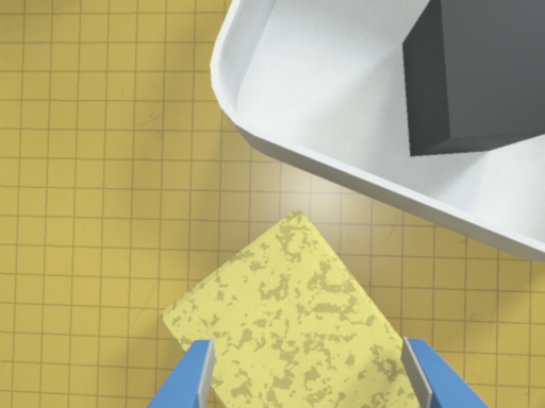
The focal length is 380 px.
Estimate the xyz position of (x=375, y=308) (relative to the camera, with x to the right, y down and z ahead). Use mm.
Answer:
(39, 39, 143)

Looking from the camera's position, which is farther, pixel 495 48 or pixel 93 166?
pixel 93 166

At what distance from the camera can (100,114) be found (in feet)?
0.616

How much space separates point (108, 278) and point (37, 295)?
3.7 centimetres

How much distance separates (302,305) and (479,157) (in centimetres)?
10.6

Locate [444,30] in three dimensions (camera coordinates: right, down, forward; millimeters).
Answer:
(59, -59, 130)

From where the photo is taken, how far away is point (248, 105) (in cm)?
18.0

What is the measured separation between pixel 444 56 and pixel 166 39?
12.7 cm

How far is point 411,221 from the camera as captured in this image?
17.8 cm

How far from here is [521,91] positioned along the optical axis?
0.128 metres

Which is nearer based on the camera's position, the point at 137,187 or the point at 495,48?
the point at 495,48

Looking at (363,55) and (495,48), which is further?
(363,55)

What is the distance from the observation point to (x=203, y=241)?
184mm

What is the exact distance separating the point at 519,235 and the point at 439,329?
68 mm

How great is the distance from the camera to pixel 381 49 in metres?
0.177

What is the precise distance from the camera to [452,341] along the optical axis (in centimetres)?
17.6

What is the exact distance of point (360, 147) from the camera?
0.580 ft
